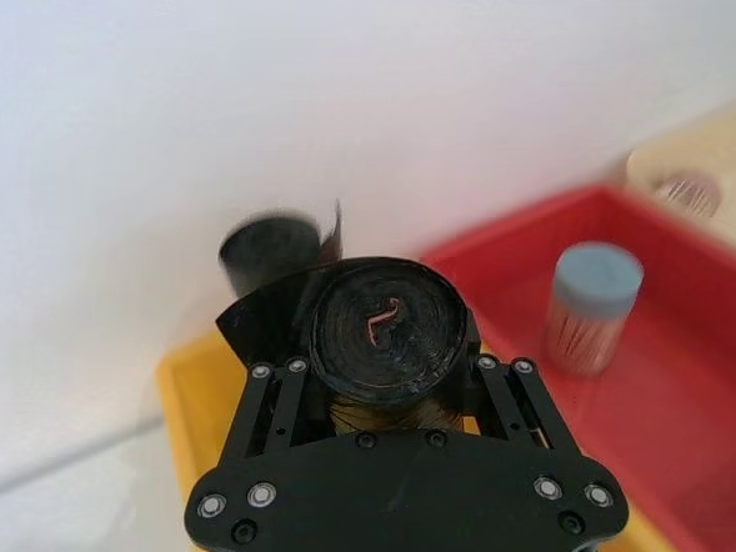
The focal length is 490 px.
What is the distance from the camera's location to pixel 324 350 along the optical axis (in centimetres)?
14.8

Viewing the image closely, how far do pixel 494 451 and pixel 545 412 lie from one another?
0.033 metres

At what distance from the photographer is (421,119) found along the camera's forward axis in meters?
0.309

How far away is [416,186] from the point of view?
337 mm

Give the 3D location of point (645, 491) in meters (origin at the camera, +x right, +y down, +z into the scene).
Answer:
(0.128, 0.100, 0.223)

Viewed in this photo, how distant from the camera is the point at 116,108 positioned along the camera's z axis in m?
0.231

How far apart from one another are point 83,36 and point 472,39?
0.690ft

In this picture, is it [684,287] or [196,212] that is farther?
[684,287]

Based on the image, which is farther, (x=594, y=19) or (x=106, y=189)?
(x=594, y=19)

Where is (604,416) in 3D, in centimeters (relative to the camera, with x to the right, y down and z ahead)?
(16.0, 9.5, 32.8)

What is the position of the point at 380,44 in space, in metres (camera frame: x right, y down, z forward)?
(0.007, -0.128, 0.272)

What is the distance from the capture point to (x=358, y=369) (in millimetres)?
143

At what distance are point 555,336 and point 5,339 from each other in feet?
1.130

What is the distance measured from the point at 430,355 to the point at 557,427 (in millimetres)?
39

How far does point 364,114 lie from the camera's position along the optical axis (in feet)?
0.945

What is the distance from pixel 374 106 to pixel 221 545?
249 millimetres

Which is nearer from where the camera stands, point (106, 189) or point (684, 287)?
point (106, 189)

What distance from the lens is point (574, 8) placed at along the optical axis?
322 mm

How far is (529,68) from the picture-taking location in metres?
0.329

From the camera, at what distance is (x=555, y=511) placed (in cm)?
9.7

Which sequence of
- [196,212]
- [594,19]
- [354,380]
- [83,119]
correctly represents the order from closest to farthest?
[354,380], [83,119], [196,212], [594,19]

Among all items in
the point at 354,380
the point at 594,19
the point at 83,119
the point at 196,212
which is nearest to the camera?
the point at 354,380

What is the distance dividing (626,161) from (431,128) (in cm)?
21.5
